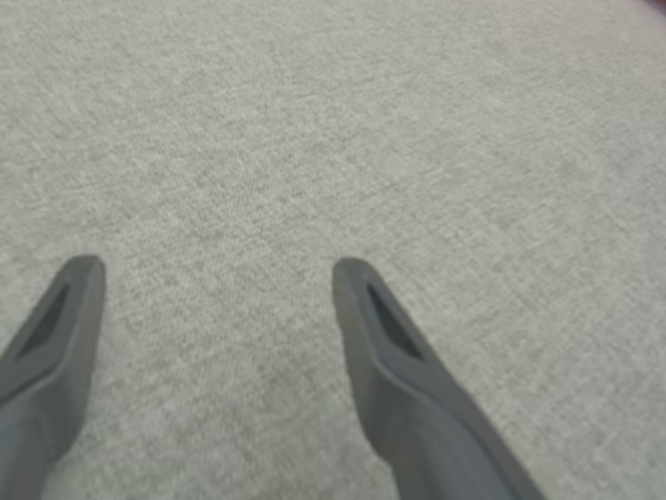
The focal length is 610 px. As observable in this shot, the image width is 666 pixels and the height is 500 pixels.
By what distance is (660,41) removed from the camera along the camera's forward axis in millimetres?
316

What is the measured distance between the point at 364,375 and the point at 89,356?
4.0 centimetres

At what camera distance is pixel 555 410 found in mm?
130

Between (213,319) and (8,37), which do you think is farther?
(8,37)

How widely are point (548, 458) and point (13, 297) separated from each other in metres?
0.104

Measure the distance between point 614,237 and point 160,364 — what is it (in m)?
0.132

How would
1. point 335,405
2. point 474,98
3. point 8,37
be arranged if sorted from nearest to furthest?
point 335,405 < point 8,37 < point 474,98

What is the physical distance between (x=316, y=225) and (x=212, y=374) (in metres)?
0.048

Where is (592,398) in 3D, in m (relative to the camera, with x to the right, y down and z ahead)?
(0.053, 0.031, 0.136)

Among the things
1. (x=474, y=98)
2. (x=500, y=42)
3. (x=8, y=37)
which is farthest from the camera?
(x=500, y=42)

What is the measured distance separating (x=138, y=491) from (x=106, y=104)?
9.9 centimetres

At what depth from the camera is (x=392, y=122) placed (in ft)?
0.603

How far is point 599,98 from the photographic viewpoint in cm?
24.2

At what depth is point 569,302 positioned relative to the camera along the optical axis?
0.154 metres

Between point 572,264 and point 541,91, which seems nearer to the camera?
point 572,264

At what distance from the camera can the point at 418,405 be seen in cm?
7.8

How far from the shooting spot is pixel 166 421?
0.324 feet

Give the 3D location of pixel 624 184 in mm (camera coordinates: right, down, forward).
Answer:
(88, -20, 202)

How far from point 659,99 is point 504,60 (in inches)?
2.68

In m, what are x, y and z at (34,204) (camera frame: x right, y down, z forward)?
(-0.062, -0.009, 0.119)

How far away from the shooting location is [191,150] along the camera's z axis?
14.7 centimetres

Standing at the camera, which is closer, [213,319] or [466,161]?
[213,319]

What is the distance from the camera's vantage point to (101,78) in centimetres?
15.6
